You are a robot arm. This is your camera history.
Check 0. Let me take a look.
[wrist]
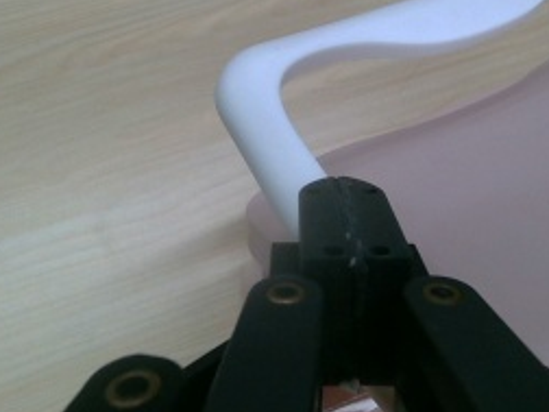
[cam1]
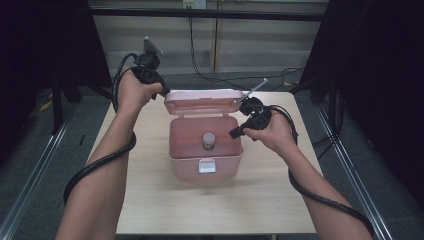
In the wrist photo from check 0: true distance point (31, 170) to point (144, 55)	0.115 metres
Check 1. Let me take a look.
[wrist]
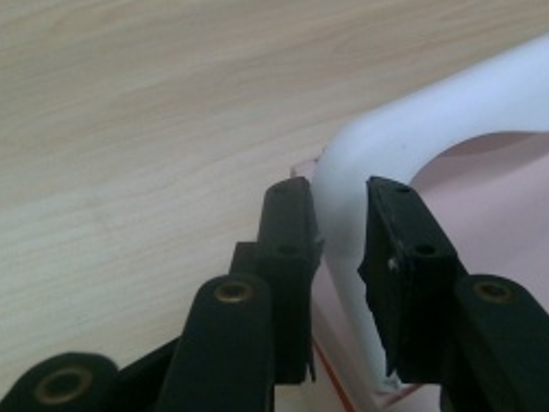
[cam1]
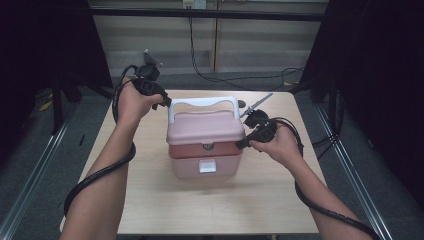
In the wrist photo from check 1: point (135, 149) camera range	0.312 metres
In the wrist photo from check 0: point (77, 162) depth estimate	0.330 metres
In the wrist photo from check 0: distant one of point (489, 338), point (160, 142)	Point (160, 142)
